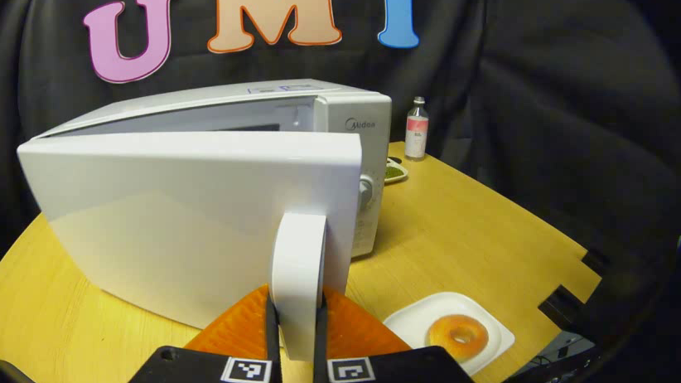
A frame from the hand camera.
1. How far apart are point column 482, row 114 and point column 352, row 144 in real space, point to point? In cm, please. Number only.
94.4
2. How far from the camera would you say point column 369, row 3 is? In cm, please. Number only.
55.5
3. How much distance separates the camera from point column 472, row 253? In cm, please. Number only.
37.1
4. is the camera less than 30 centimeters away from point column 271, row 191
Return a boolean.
True
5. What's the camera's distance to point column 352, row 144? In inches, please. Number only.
4.7
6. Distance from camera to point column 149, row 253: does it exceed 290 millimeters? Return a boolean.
False
